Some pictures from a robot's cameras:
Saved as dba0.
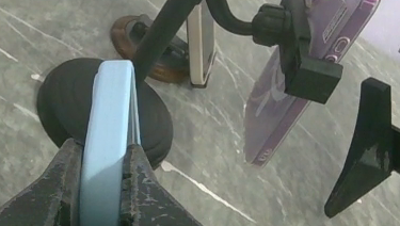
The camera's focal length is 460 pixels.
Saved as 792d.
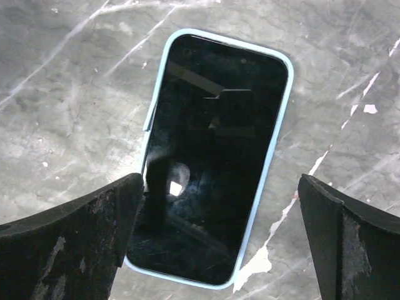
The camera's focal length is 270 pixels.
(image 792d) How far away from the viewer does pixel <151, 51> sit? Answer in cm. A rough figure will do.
17
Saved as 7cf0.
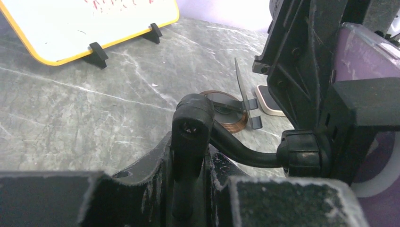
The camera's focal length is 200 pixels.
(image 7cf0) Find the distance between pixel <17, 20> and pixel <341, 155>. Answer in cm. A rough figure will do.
36
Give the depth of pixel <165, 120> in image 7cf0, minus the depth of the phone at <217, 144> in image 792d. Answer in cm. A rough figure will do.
13
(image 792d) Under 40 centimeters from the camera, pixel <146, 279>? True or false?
true
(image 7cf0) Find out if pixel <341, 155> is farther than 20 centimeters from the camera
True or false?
false
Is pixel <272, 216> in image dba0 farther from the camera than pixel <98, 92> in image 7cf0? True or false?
true
